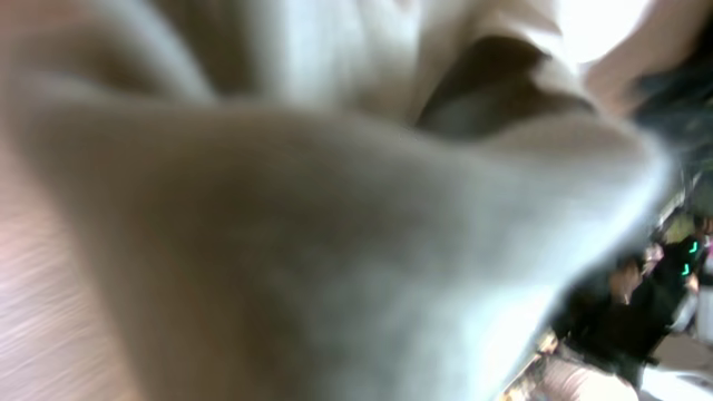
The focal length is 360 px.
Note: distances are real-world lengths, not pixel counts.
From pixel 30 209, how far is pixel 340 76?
108mm

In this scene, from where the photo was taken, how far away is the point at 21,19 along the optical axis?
8.4 cm

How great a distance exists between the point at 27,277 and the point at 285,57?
10.7cm

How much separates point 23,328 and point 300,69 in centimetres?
12.7

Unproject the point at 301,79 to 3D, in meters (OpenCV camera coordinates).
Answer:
(-0.020, -0.044, 0.132)

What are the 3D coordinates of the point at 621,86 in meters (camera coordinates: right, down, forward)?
(0.234, -0.102, 0.316)

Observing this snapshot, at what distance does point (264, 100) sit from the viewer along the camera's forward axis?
12.8cm

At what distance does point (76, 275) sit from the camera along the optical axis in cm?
12.0

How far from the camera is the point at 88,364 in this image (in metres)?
0.14

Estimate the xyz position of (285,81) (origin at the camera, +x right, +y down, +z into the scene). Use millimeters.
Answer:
(-25, -43, 128)

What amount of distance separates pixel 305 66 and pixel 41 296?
0.382ft

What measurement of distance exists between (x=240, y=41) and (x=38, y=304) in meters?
0.11

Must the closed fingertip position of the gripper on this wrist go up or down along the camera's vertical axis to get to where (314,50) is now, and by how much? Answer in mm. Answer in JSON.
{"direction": "up", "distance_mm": 87}

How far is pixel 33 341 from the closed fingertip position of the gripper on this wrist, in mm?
114

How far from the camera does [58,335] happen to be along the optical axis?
127 millimetres

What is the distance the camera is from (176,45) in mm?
105

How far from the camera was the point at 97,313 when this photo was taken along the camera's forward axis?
0.432 feet

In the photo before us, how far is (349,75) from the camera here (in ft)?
0.47

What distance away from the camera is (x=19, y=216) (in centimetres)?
10.0

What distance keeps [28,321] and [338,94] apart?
0.13 metres

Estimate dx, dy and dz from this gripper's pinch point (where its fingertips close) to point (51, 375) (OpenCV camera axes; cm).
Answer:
(-11.4, 3.2, 3.9)
